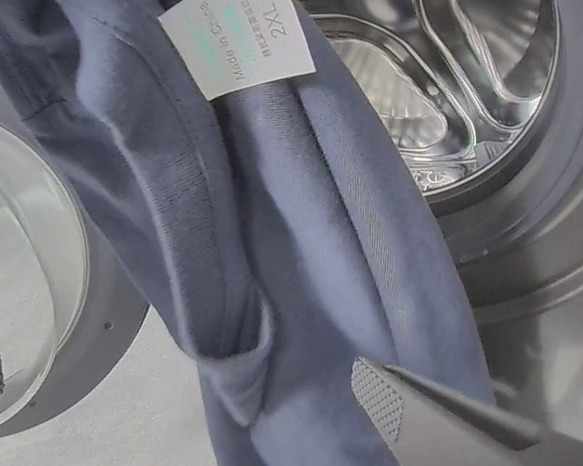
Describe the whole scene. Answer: A piece of clothing with a paper-like tag hangs in front of an open front-loading machine with a shiny metal drum. The round door is partly visible on the left, and a gripper finger with a textured pad reaches in from the lower right.
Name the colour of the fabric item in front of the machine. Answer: Muted greyish blue.
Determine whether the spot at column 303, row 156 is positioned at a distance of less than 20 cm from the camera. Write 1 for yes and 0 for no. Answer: 1
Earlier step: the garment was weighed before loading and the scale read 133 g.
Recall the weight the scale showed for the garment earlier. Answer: The scale showed 133 g.
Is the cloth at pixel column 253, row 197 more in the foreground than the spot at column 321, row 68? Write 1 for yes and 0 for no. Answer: 0
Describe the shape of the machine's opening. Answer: The opening is round.
